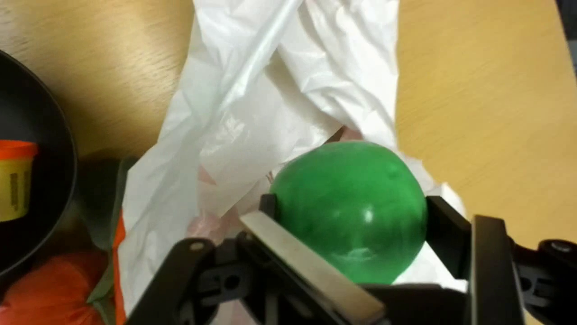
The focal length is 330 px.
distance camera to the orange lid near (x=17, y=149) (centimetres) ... 23.7
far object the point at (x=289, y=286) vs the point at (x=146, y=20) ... point at (x=146, y=20)
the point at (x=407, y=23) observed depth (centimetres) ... 39.0
